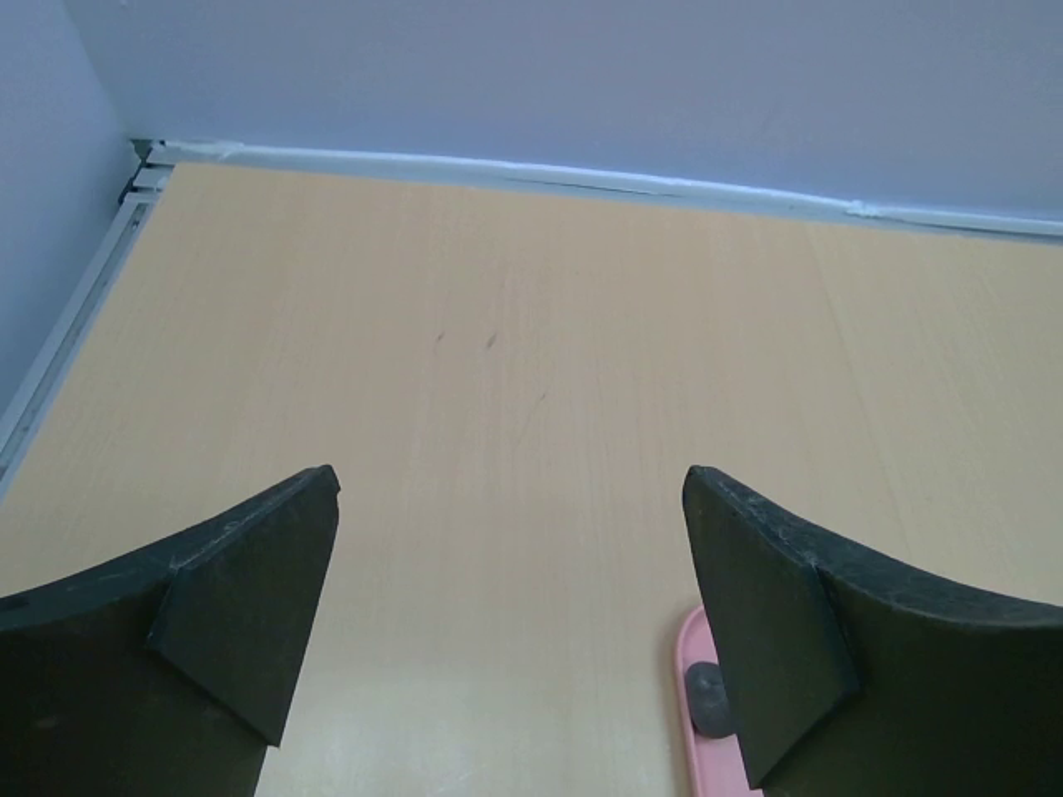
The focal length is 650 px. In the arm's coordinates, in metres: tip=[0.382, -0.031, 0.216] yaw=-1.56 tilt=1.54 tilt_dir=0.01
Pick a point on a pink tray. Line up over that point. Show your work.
Pink tray: at (715, 759)
Going straight down, the gripper lands at: (484, 694)
Gap right in the picture ~ 0.108 m
Gap up in the picture ~ -0.027 m
Picture right, in the arm's axes = (cos(yaw), sin(yaw)) = (cos(-1.56), sin(-1.56)) = (0.011, -1.000)
Picture up, in the arm's axes = (-sin(yaw), cos(yaw)) = (1.000, 0.011)
Move = gap right * picture right + gap up * picture up = 0.108 * (0.011, -1.000) + (-0.027) * (1.000, 0.011) = (-0.026, -0.108) m
Goal = tip + move = (0.382, -0.031) + (-0.026, -0.108) = (0.356, -0.139) m
Distance to move = sqrt((-0.026)**2 + (-0.108)**2) = 0.111 m
Lined up already (within 0.02 m)? 0.111 >= 0.02, so no
